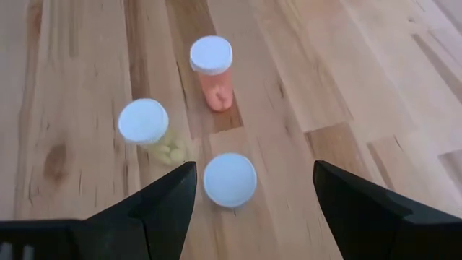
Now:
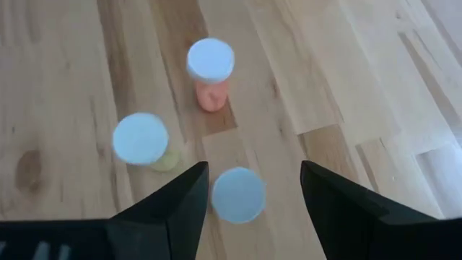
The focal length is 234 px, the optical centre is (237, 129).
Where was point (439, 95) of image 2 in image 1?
out of view
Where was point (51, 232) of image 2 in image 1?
on the gripper
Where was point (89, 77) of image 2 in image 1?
[112, 83]
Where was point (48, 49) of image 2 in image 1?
[82, 61]
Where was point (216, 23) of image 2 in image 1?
[226, 34]
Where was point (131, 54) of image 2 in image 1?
[149, 63]
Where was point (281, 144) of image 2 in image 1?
[287, 141]
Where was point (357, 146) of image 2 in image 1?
[369, 145]
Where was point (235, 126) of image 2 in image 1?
[242, 125]
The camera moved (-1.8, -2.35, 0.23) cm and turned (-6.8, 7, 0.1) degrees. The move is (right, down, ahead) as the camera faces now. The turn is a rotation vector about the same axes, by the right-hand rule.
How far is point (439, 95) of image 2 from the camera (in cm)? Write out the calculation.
Same point in image 1: out of view, so can't triangulate
Estimated depth: about 20.4 cm
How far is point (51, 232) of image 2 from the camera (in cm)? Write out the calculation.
Same point in image 1: it moves with the camera, so can't triangulate
Estimated depth: about 3.5 cm
